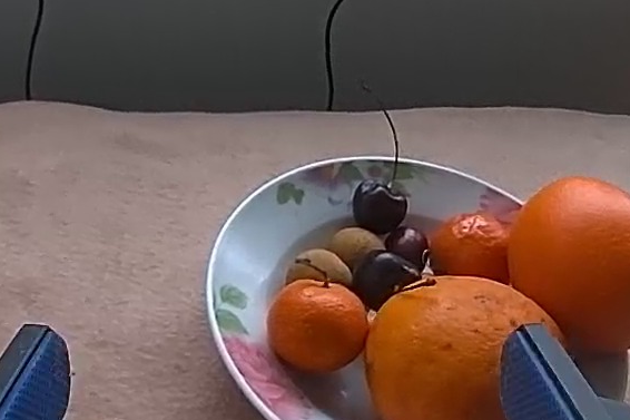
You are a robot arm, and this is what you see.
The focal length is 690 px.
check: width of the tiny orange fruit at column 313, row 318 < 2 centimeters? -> no
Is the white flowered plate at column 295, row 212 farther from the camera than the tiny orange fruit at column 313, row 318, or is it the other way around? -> the white flowered plate
